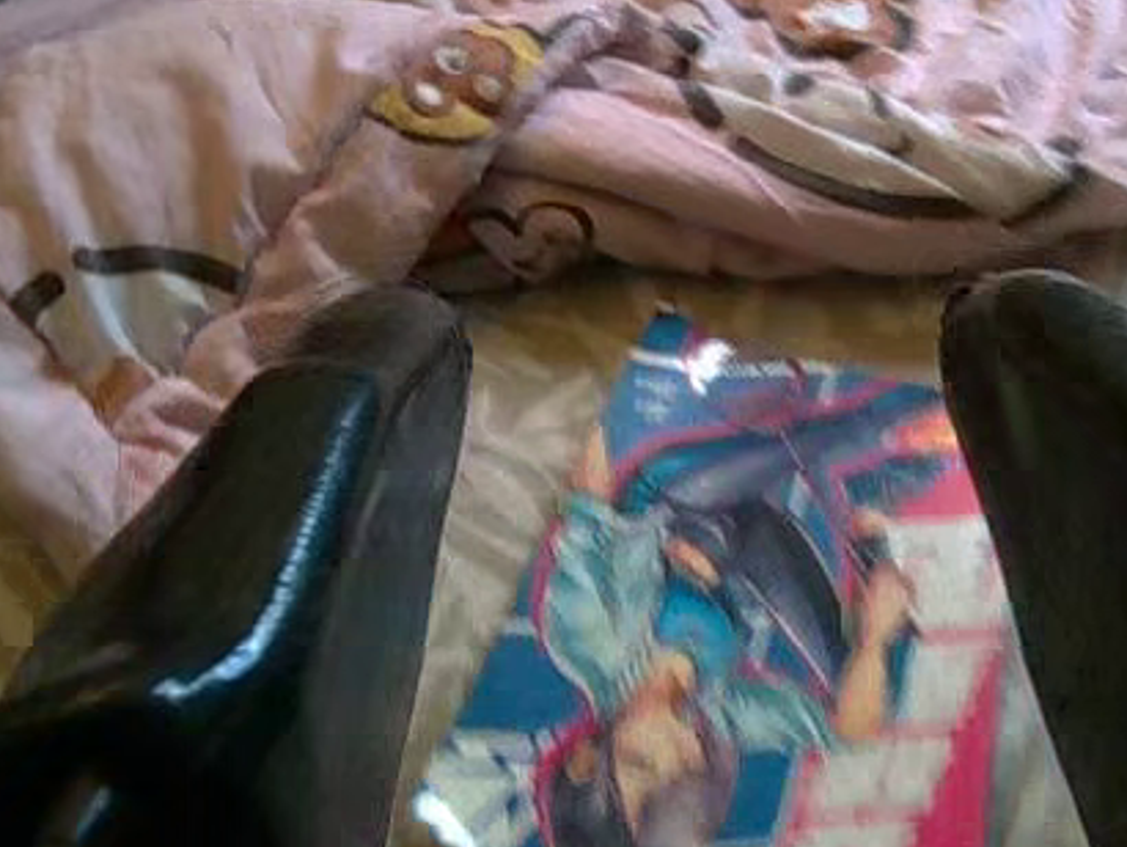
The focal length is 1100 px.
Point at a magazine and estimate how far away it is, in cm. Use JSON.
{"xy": [721, 738], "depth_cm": 28.2}
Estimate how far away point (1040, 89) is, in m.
0.50
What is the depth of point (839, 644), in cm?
30.1
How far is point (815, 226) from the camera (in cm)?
39.6
